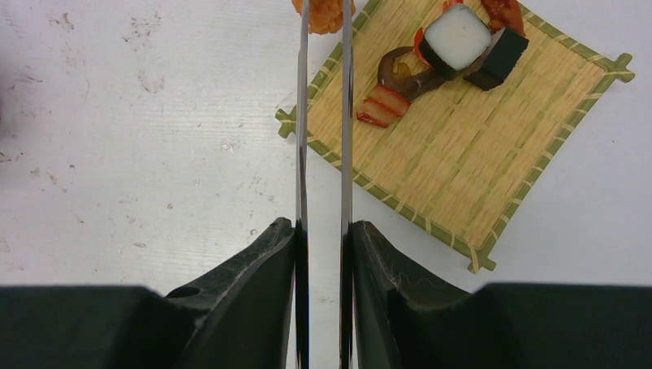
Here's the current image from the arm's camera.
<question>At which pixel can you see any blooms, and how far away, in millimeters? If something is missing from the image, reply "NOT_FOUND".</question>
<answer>NOT_FOUND</answer>
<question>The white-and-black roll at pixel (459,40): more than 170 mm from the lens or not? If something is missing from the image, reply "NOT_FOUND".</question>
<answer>Yes.</answer>
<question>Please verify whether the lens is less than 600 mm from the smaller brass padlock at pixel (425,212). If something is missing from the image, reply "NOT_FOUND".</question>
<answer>NOT_FOUND</answer>
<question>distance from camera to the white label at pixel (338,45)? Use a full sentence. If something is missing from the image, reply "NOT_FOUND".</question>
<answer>NOT_FOUND</answer>
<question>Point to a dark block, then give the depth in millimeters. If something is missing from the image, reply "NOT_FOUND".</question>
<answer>(501,56), 269 mm</answer>
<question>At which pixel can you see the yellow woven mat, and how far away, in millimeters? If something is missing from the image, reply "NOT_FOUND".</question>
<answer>(476,149), 312 mm</answer>
